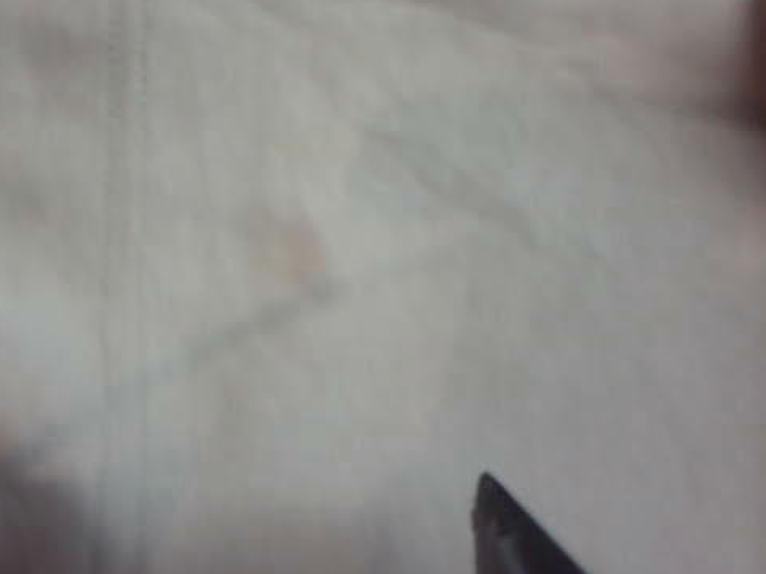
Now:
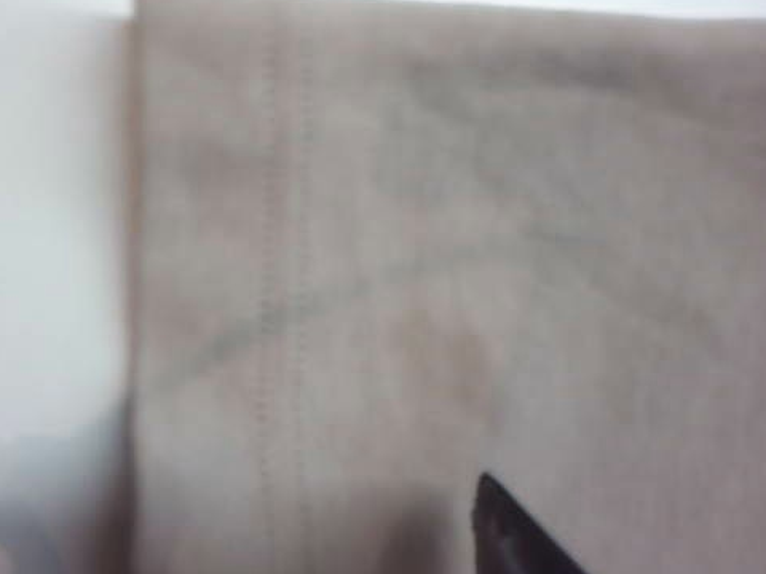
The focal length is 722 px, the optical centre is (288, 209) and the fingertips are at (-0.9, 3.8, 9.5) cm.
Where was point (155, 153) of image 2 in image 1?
out of view
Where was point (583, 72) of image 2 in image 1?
out of view
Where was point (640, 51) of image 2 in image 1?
out of view
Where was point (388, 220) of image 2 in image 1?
[228, 114]
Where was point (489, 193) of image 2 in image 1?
[323, 94]
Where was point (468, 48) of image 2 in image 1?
out of view
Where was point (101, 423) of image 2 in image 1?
out of view
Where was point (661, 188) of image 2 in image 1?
[482, 97]
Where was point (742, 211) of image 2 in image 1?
[557, 121]
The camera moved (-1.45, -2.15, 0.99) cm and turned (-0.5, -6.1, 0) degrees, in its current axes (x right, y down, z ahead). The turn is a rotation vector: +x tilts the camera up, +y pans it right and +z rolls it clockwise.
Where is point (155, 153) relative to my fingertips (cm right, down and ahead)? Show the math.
In image 1: out of view, so can't triangulate
Depth: about 12.3 cm
Right of the camera = (x - centre x) * depth / focal length = (155 - 288) * 12.3 / 722 = -2.3 cm
Down from the camera = (y - centre y) * depth / focal length = (153 - 209) * 12.3 / 722 = -1.0 cm
Offset = (right, down, depth) - fingertips = (-2.3, -1.0, 12.3) - (-0.9, 3.8, 9.5) = (-1.4, -4.8, 2.8) cm
Between the fingers? no
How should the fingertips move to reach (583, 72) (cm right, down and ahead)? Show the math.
In image 1: out of view, so can't triangulate
Depth: about 13.6 cm
Right of the camera = (x - centre x) * depth / focal length = (583 - 288) * 13.6 / 722 = 5.6 cm
Down from the camera = (y - centre y) * depth / focal length = (72 - 209) * 13.6 / 722 = -2.6 cm
Offset = (right, down, depth) - fingertips = (5.6, -2.6, 13.6) - (-0.9, 3.8, 9.5) = (6.5, -6.4, 4.1) cm
Between the fingers? no
